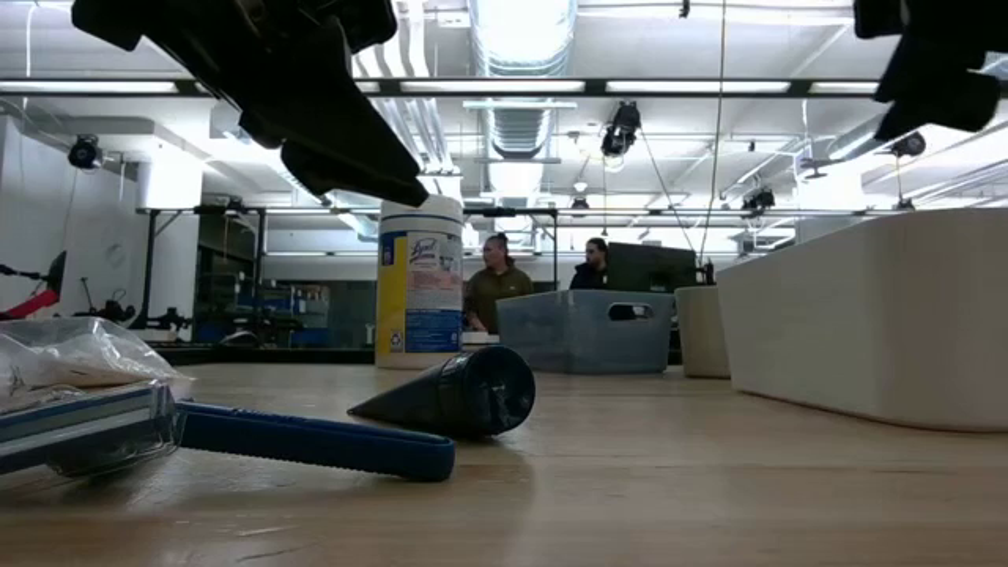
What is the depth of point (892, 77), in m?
0.35
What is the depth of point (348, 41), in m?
0.31
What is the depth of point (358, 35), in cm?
31.2
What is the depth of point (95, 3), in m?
0.28
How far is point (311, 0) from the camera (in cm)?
27.1
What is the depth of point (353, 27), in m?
0.30
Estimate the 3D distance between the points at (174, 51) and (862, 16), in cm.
49.8
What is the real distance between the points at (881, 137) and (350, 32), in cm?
38.5
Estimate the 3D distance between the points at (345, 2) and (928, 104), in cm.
41.4
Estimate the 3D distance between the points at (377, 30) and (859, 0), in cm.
37.8
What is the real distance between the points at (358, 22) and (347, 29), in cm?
0.8
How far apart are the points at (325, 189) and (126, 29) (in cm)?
14.3
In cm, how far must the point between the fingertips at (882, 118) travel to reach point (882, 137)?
2.0
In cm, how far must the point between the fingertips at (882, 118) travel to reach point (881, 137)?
2.0
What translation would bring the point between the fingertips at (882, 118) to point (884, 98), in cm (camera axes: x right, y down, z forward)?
-1.2, -0.8, -1.8
